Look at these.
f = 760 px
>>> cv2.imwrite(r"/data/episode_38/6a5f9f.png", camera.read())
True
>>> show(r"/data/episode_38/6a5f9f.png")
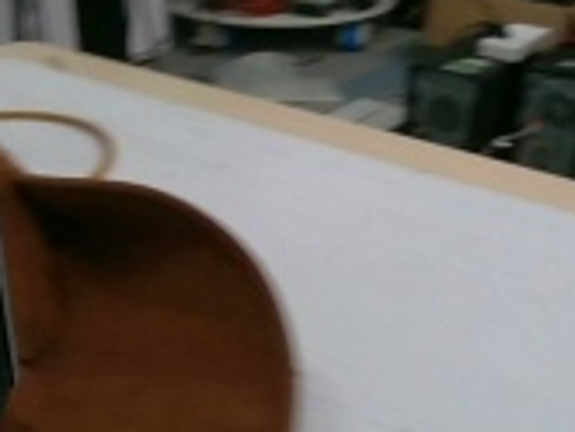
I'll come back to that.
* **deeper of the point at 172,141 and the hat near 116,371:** The point at 172,141.
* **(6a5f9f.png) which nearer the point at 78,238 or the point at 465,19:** The point at 78,238.
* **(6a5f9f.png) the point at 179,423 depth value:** 24.4 centimetres.
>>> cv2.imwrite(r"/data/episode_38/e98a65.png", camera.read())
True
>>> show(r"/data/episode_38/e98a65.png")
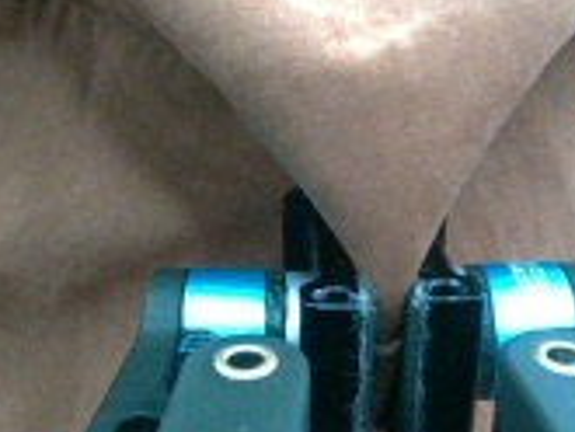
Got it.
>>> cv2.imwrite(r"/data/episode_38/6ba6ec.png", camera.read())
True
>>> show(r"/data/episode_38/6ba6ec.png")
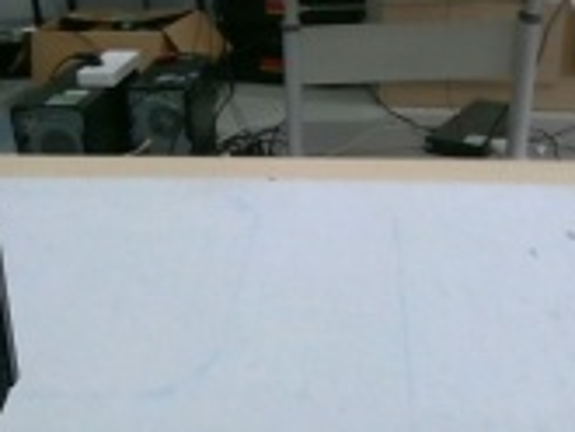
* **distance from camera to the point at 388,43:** 193.4 centimetres.
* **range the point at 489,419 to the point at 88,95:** 154.7 centimetres.
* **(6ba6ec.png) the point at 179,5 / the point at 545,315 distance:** 322.5 centimetres.
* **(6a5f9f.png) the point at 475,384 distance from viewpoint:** 28.9 centimetres.
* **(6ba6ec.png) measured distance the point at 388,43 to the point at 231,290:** 168.9 centimetres.
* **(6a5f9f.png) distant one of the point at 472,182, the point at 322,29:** The point at 322,29.
